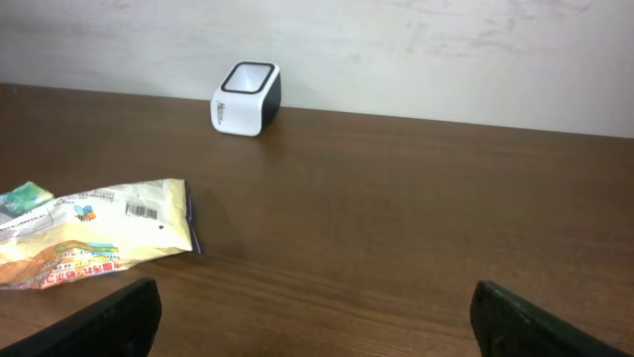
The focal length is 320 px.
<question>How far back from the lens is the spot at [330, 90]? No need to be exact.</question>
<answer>Estimated at 60 cm.</answer>
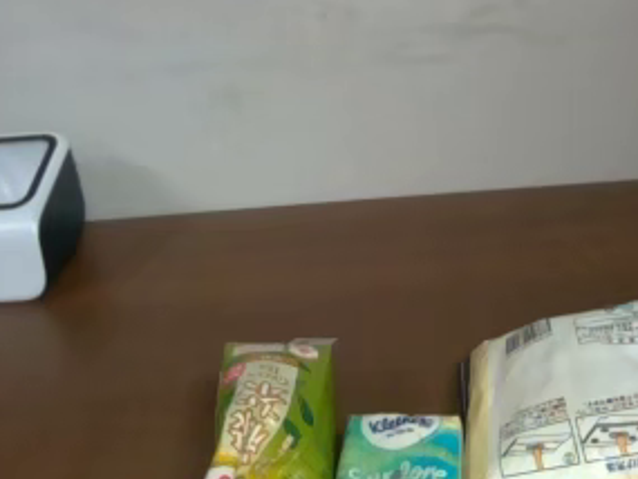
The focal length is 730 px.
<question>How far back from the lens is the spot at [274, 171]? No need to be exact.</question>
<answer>Estimated at 63 cm.</answer>
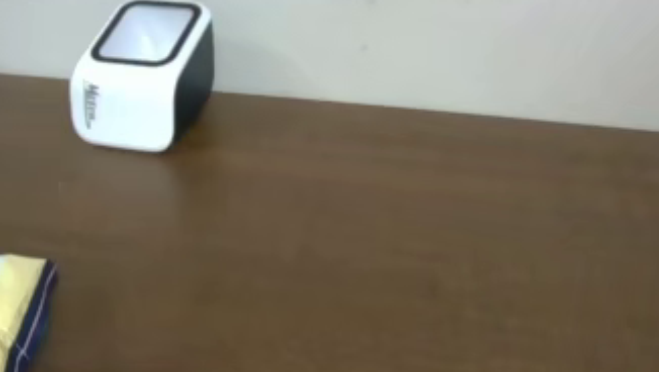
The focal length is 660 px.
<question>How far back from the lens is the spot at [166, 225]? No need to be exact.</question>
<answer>Estimated at 43 cm.</answer>
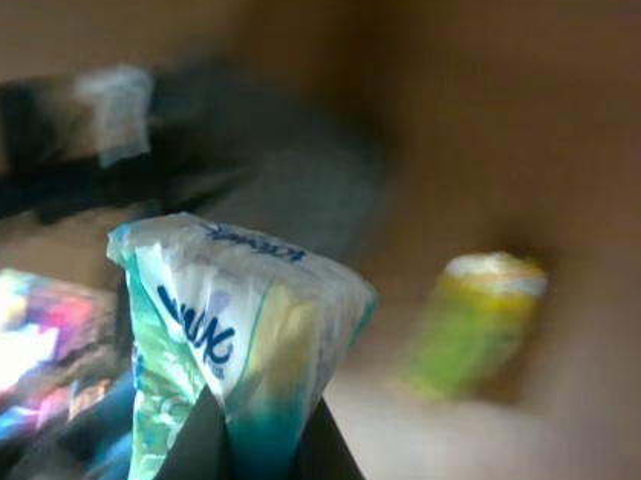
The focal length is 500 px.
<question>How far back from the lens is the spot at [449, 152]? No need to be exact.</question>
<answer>Estimated at 51 cm.</answer>
